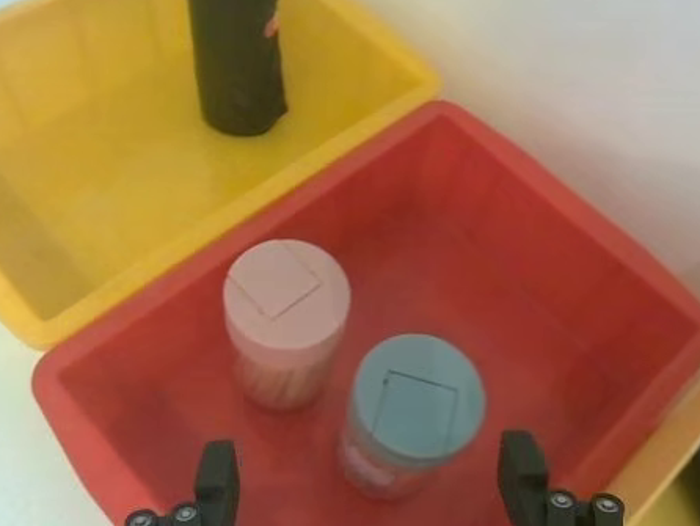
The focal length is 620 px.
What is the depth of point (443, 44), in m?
0.366
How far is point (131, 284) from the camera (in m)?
0.251
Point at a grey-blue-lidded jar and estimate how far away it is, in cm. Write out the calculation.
Pixel: (419, 402)
Edges: (360, 369), (450, 459)
Apparent size = √((450 - 360)² + (459 - 369)²) = 127 px
True size ≈ 4.6 cm
Depth = focal length × true size / apparent size = 620 × 4.6 / 127 = 22.5 cm
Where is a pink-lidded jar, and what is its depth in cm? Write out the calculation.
Pixel: (286, 292)
Edges: (226, 325), (344, 325)
Apparent size = 344 - 226 = 118 px
True size ≈ 4.5 cm
Depth = focal length × true size / apparent size = 620 × 4.5 / 118 = 23.6 cm
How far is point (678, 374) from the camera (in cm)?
26.1
